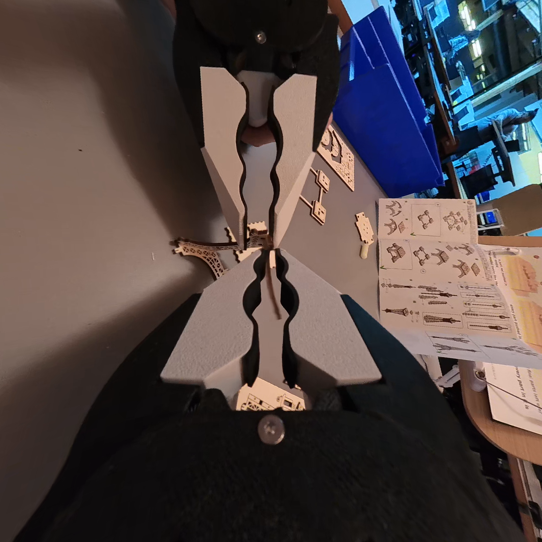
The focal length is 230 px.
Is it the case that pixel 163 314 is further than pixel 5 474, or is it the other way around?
pixel 163 314

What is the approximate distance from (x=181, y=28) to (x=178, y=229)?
0.110m

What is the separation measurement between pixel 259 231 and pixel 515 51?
7.349 m

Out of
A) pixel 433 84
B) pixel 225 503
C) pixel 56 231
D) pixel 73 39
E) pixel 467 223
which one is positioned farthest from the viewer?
pixel 433 84

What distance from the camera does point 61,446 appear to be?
4.07 inches

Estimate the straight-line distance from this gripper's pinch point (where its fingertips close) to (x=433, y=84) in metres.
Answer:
3.571

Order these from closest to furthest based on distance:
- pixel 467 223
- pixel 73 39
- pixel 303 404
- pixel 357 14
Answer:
1. pixel 73 39
2. pixel 303 404
3. pixel 467 223
4. pixel 357 14

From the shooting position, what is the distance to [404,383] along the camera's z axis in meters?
0.063

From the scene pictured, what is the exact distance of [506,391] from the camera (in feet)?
0.911

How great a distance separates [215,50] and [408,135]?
0.416 meters

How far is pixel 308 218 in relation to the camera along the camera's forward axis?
285 millimetres

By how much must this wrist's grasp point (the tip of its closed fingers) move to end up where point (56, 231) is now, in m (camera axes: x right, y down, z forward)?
(-0.112, -0.006, -0.034)

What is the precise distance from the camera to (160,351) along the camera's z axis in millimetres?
71

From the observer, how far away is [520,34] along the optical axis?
13.575 feet

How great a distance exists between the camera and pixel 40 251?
0.369 feet

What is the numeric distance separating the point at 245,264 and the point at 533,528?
1.661 m

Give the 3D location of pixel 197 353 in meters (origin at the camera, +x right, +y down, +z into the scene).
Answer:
(-0.023, 0.025, 0.070)

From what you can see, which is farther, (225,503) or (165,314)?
(165,314)

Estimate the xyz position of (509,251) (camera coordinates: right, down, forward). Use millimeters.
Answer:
(405, -32, 385)

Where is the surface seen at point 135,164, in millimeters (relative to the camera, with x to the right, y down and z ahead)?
(-91, -72, 153)

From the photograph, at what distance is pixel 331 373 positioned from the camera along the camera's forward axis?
6.4 centimetres

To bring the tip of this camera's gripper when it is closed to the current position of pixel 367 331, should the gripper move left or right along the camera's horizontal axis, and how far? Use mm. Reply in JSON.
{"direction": "right", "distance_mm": 33}

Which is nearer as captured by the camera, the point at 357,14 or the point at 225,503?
the point at 225,503

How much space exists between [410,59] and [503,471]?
16.500ft

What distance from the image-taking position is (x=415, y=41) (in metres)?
3.657

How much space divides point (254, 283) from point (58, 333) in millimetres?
100

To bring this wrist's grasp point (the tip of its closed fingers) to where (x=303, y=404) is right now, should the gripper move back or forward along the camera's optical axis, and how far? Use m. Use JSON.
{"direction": "forward", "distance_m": 0.055}
